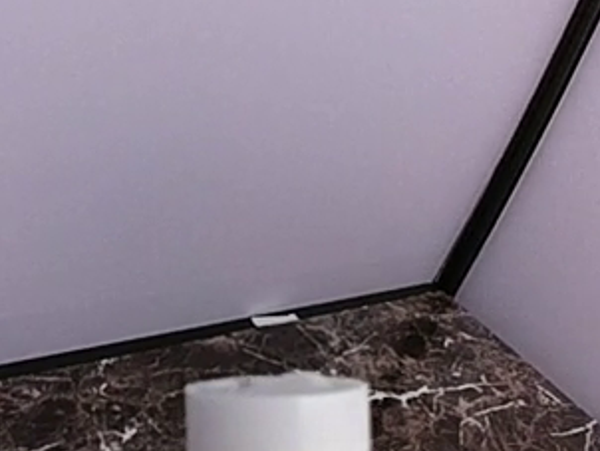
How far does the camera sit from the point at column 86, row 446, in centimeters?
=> ~48.6cm
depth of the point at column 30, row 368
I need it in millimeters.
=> ~536mm
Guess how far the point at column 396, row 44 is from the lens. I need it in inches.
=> ~26.8in
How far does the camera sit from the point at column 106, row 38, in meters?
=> ~0.465m
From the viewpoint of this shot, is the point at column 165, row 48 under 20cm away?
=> nope
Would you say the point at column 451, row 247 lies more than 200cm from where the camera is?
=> nope
